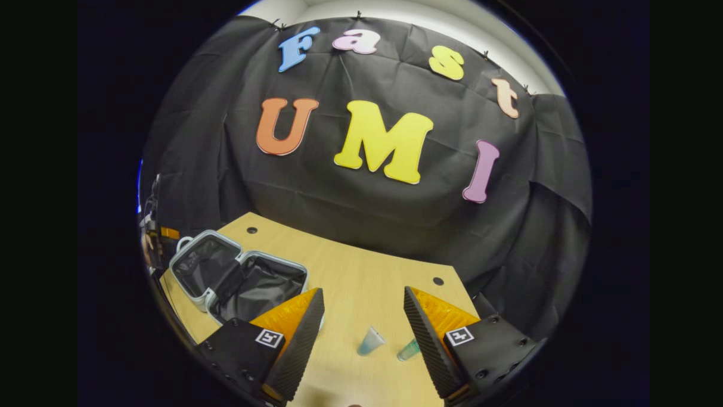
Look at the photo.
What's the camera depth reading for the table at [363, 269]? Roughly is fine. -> 68 cm
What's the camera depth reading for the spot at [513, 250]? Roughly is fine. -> 81 cm
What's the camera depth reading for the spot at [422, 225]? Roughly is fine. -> 80 cm
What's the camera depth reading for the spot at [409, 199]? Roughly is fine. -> 75 cm
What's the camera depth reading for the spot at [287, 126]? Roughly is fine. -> 78 cm
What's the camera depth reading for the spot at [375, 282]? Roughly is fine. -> 62 cm
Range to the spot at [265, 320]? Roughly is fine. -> 8 cm
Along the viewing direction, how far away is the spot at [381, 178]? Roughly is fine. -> 75 cm
